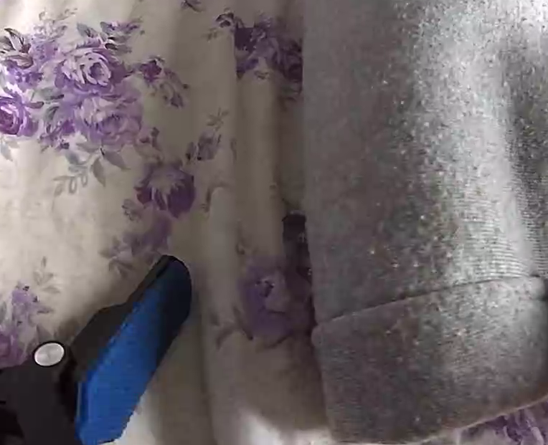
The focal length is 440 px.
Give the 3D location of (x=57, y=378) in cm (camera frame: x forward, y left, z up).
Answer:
(7.3, 4.2, -3.0)

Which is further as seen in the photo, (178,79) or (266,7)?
(266,7)

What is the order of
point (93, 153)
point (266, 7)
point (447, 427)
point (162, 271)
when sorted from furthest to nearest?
point (266, 7) → point (93, 153) → point (162, 271) → point (447, 427)

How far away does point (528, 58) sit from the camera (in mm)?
110

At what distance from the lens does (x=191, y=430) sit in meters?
0.091

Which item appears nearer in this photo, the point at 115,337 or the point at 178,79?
the point at 115,337

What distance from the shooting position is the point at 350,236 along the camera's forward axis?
97 millimetres

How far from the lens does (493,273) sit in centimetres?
8.6

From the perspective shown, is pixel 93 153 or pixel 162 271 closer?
pixel 162 271

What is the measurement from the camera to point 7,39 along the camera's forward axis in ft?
0.447

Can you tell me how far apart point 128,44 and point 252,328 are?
11.6 centimetres

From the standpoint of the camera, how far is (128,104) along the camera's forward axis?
140mm

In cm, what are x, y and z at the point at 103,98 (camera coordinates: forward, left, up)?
(13.8, 5.9, 3.9)

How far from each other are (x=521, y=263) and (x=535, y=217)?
0.016m

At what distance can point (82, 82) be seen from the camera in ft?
0.456

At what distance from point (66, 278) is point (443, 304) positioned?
0.296ft

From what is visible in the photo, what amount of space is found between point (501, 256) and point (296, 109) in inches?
3.68

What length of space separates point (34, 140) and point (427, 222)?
11.5cm

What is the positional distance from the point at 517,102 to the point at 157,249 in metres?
0.108

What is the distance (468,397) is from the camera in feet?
0.258

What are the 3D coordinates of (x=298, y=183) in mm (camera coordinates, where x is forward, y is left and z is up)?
(137, -7, 12)

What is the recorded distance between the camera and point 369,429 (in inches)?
3.28

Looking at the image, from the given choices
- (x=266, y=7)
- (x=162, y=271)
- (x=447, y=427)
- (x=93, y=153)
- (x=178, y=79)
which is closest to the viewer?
(x=447, y=427)
